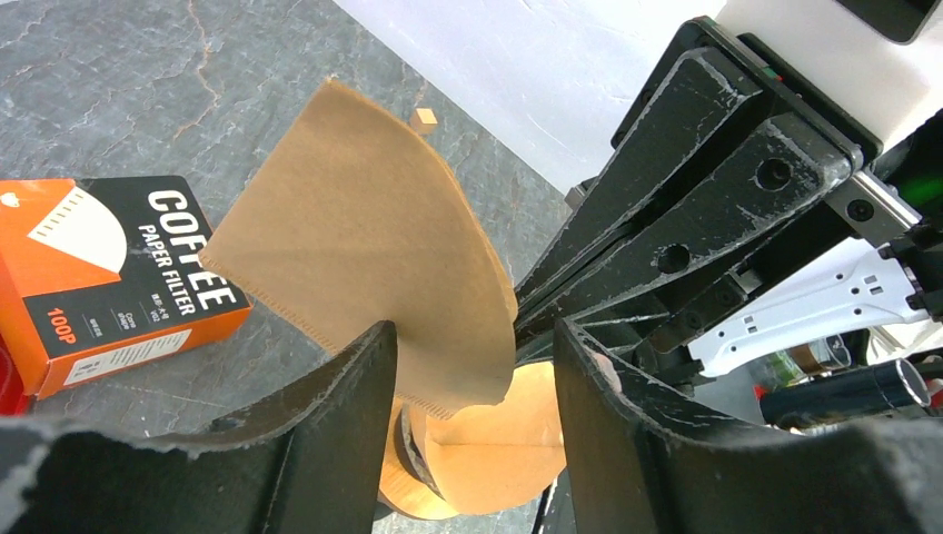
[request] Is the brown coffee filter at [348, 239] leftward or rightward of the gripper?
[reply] Left
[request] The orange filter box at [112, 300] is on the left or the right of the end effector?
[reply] Left
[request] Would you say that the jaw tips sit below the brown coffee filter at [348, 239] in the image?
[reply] Yes
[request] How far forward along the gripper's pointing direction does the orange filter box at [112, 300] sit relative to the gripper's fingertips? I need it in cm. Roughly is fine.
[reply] 11 centimeters
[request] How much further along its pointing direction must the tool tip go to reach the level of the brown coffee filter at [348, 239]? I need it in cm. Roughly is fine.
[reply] 1 centimeter
